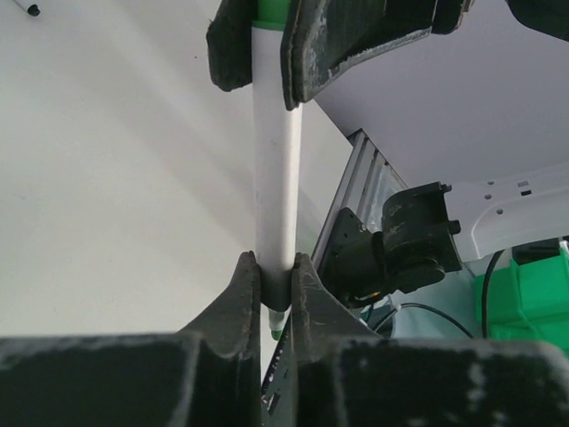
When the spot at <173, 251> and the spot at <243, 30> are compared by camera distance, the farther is the spot at <173, 251>.
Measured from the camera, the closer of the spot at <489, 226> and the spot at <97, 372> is the spot at <97, 372>.
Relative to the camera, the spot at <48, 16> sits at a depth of 33.8 centimeters.
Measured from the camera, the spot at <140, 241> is 31.2 centimeters away.
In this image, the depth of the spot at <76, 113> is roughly 31.8 centimeters.
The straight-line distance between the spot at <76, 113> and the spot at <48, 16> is 9.8 centimeters.
